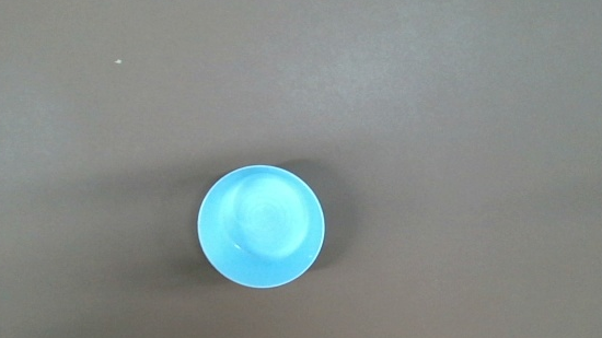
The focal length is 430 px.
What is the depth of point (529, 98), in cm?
41.4
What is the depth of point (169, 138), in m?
0.432
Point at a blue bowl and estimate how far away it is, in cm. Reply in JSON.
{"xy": [261, 225], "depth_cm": 44.8}
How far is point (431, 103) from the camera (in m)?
0.418
